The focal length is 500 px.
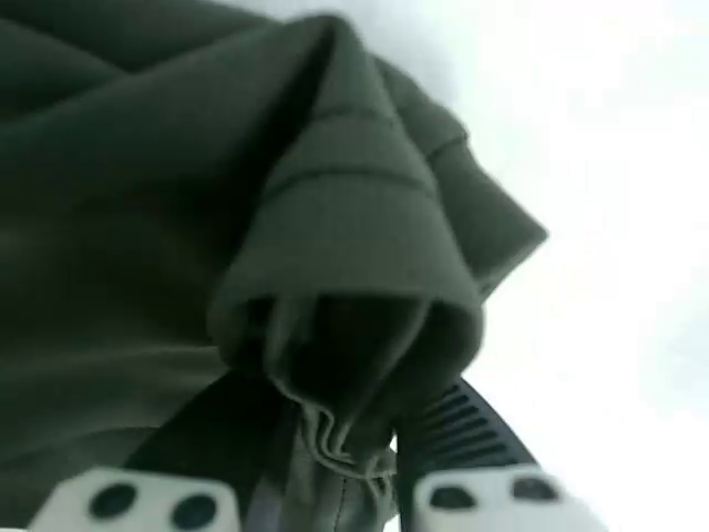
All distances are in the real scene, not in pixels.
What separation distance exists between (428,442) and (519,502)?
0.022 metres

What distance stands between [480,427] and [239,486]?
44mm

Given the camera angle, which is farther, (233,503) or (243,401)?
(243,401)

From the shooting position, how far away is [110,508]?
0.234 feet

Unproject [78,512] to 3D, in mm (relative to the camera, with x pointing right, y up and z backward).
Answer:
(-39, -34, -68)

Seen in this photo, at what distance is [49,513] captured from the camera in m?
0.068

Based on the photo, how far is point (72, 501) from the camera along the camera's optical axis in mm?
70

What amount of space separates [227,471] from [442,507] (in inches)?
1.35

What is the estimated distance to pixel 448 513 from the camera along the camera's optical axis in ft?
0.235

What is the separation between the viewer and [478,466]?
3.32 inches

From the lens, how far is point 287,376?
10.6 cm

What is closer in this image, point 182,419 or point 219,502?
point 219,502

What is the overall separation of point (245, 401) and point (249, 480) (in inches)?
0.86

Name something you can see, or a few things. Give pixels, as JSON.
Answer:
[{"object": "dark shirt", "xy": [166, 222]}]

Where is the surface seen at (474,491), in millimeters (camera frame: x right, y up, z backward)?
(16, -33, -75)

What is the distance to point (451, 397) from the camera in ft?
0.341

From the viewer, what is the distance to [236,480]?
0.079 meters
